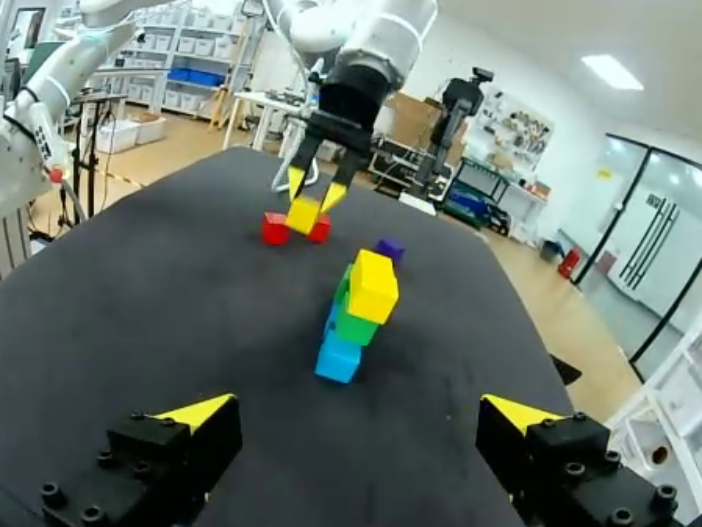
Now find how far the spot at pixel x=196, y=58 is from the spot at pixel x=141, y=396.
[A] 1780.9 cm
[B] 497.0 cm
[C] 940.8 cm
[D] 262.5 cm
[B] 497.0 cm
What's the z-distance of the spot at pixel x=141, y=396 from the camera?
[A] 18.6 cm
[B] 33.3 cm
[A] 18.6 cm
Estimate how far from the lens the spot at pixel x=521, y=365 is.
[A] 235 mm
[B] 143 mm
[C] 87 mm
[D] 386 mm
[D] 386 mm
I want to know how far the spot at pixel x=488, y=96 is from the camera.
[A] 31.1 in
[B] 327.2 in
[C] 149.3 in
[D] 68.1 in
[C] 149.3 in
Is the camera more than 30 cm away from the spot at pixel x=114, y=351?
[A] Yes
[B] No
[B] No
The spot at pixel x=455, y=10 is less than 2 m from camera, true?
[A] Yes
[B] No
[B] No
